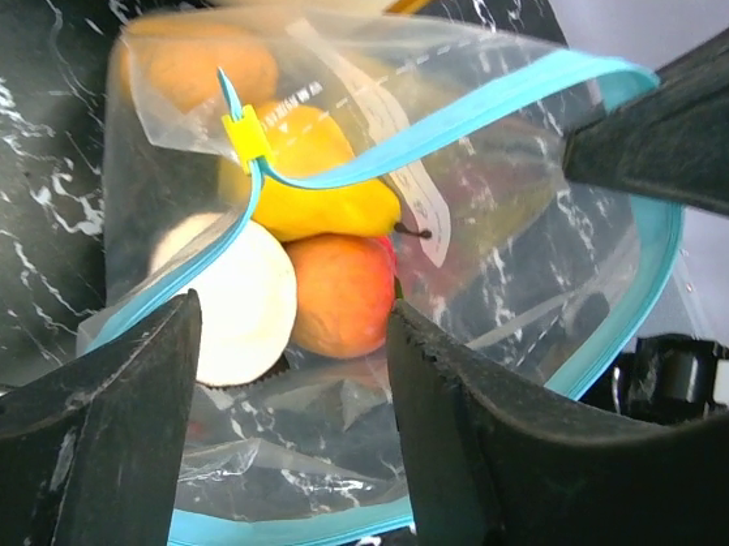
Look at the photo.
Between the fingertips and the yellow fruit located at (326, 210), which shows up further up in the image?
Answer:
The yellow fruit located at (326, 210).
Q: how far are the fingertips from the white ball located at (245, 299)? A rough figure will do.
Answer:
4 inches.
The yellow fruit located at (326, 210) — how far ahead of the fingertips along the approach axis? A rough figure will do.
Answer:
4 inches.
